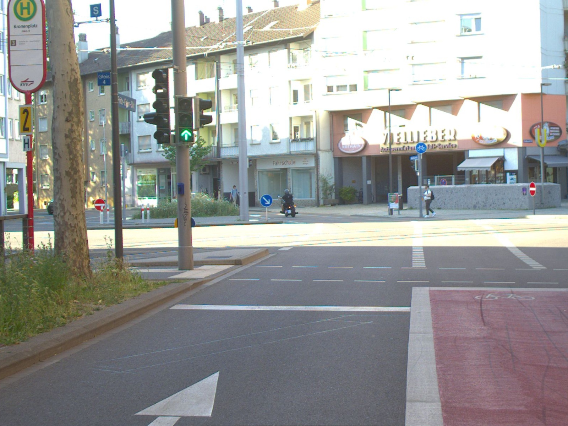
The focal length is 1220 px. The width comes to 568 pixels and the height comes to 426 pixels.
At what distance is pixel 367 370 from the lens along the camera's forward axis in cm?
1020

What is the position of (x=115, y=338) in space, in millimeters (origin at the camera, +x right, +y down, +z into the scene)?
(-1695, 1253, 12293)

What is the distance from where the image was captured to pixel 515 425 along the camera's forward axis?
25.7ft

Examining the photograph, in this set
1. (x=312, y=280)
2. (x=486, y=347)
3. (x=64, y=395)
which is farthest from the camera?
(x=312, y=280)

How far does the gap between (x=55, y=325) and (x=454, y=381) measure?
4309 millimetres

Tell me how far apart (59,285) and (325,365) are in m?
4.25

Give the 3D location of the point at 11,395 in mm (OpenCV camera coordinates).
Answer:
(-2016, 1344, 9030)

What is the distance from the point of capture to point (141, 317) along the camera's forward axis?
14226 millimetres

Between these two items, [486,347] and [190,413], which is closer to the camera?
[190,413]

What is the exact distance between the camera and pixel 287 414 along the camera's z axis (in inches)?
327

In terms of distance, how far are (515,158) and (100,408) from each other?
233 ft

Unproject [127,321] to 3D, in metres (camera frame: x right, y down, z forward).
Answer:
(-1.72, 1.19, 13.42)

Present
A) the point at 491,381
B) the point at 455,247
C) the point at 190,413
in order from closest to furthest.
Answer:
the point at 190,413 < the point at 491,381 < the point at 455,247

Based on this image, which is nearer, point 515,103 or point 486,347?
point 486,347

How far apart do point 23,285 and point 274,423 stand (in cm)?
483

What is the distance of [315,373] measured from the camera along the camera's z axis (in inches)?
391

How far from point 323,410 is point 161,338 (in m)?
4.33

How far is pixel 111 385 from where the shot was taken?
9.40 metres

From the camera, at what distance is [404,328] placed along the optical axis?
13128 millimetres

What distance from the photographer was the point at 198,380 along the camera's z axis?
376 inches

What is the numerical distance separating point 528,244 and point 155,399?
2267 cm

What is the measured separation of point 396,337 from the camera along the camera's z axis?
12393 millimetres

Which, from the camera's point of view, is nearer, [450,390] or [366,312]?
[450,390]
